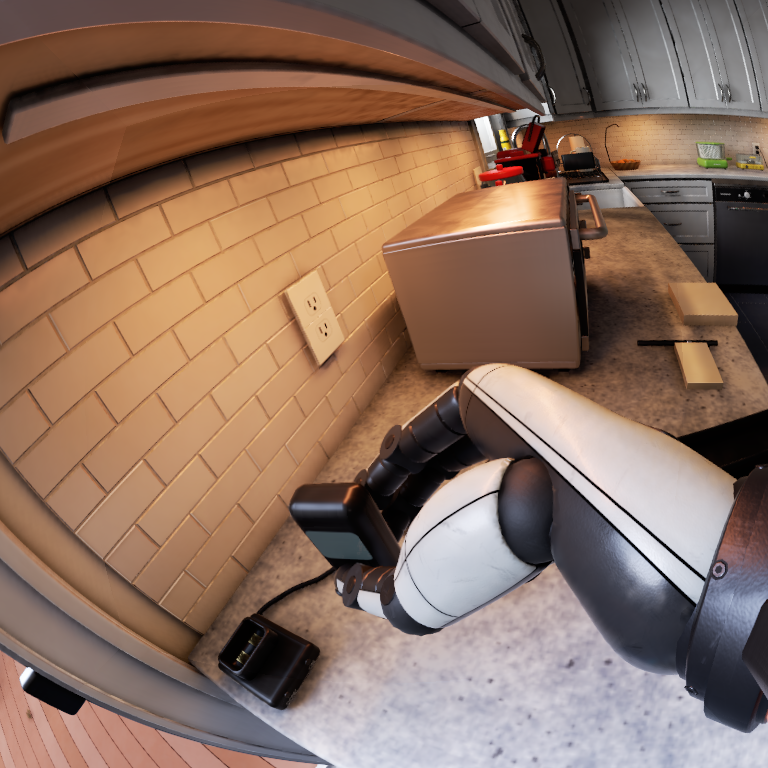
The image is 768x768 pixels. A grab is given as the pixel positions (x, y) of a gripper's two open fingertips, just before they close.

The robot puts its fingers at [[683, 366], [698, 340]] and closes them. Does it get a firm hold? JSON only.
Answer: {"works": false, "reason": "finger_hits_object"}

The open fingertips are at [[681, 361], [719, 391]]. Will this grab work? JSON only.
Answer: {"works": false, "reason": "finger_hits_object"}

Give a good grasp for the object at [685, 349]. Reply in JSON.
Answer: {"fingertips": [[674, 366], [717, 361]]}

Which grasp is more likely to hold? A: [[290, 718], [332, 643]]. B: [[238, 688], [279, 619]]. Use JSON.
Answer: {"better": "B", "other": "slips"}

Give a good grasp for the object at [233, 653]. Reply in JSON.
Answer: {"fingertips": [[243, 692], [284, 622]]}

